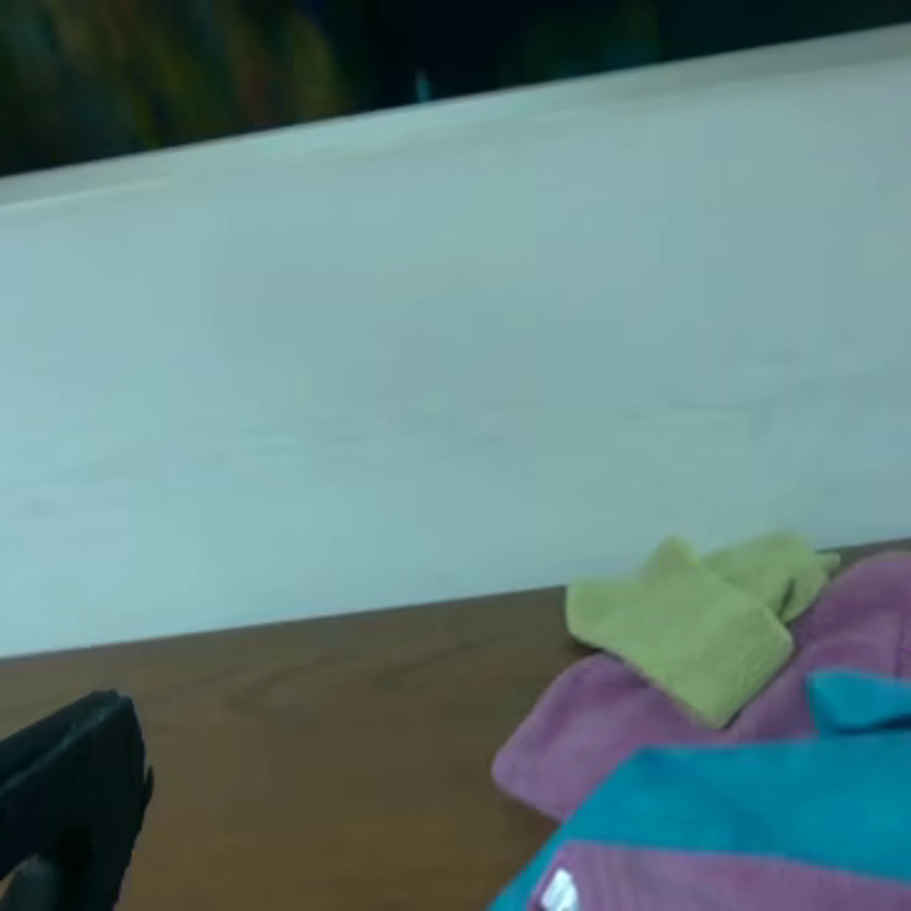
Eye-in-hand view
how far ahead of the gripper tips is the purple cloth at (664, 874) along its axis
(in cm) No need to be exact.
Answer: roughly 17 centimeters
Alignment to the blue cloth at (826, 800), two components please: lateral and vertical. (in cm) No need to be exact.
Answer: right 13 centimeters; down 23 centimeters
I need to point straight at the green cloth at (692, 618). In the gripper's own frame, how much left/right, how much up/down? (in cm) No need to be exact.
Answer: right 10 centimeters; down 23 centimeters
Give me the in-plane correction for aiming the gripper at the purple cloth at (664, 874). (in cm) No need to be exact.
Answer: right 6 centimeters; down 24 centimeters
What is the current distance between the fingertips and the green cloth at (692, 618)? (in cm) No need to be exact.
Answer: roughly 43 centimeters
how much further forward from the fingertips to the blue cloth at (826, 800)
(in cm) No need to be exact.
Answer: roughly 20 centimeters
